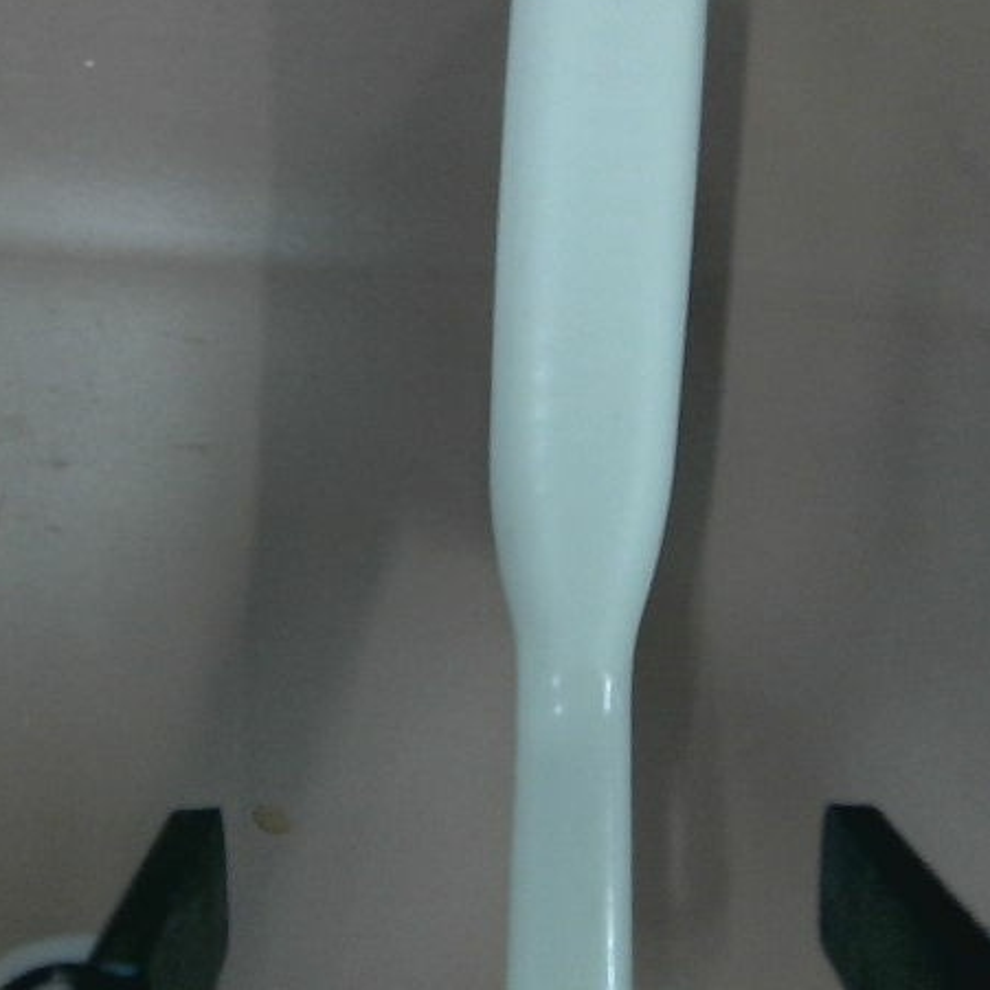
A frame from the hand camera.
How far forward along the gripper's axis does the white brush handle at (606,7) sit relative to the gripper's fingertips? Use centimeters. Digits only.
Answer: 5.8
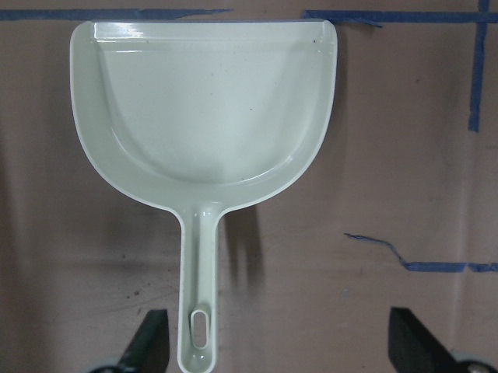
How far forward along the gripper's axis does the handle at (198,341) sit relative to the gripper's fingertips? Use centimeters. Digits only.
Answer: 12.4
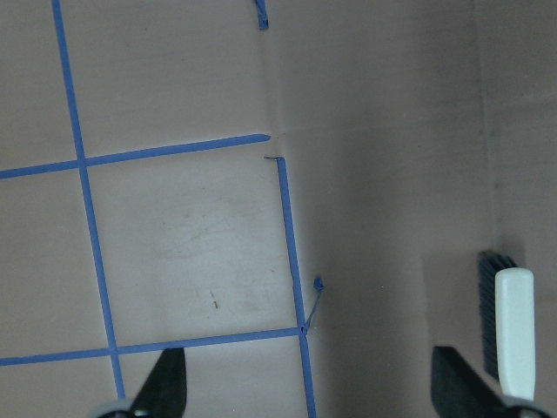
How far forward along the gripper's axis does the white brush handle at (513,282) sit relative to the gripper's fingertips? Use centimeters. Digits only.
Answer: 26.1
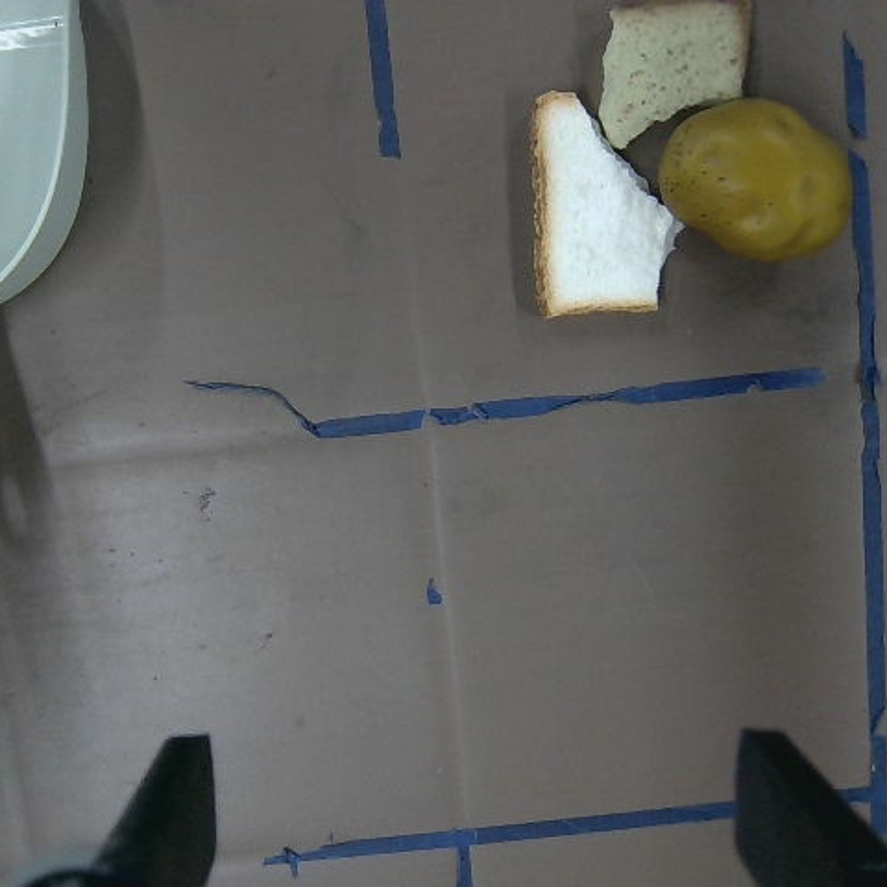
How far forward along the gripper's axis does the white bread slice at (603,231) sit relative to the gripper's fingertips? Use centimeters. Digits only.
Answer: 28.3
